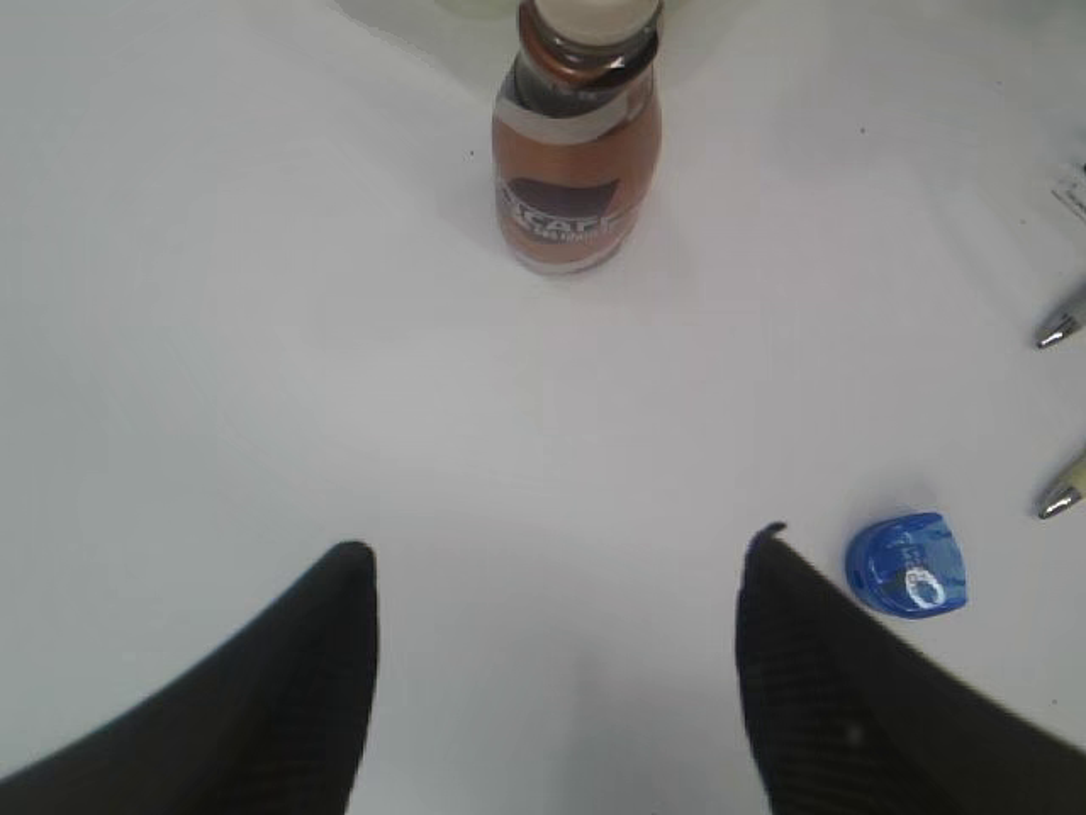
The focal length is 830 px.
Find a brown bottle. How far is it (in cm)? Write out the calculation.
Pixel: (574, 145)
Edges: (492, 136), (660, 138)
Apparent span = sqrt((660 - 492)^2 + (138 - 136)^2) = 168 px
Actual span ≈ 5.3 cm
Depth = focal length * actual span / apparent span = 830 * 5.3 / 168 = 26.2 cm
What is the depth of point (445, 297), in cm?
34.4
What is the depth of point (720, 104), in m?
0.362
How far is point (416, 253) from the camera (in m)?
0.347
